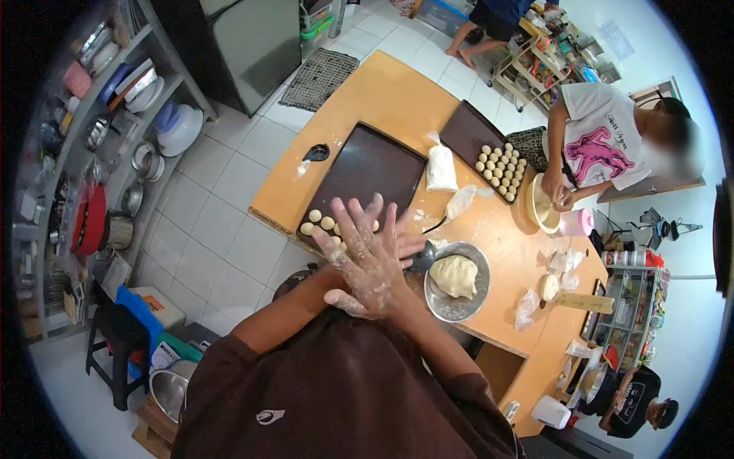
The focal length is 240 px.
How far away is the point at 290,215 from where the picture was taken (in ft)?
1.901

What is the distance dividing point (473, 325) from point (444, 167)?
54.2 cm

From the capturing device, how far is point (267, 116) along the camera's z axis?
1246 millimetres

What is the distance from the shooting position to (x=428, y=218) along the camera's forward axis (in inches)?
26.63

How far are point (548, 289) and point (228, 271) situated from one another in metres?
1.611

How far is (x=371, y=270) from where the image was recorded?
28.7 centimetres

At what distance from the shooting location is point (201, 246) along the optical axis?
1.150 metres

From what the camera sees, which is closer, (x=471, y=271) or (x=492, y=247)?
(x=471, y=271)

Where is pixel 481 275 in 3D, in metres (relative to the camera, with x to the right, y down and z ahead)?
(0.323, 0.108, 0.637)

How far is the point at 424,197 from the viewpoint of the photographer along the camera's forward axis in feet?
2.224

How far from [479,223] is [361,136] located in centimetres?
46.0

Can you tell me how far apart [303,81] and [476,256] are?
60.18 inches

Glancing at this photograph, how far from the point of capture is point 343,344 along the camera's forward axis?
31.4 centimetres

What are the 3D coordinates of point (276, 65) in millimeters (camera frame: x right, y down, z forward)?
(-672, -1217, 1221)

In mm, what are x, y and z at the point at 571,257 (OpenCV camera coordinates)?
(828, 78, 715)

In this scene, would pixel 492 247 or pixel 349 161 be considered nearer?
pixel 349 161

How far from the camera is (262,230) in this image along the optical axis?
3.918 feet

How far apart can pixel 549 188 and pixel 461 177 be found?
0.358 meters

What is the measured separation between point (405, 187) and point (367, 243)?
0.424 meters

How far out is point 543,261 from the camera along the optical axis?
79.6cm
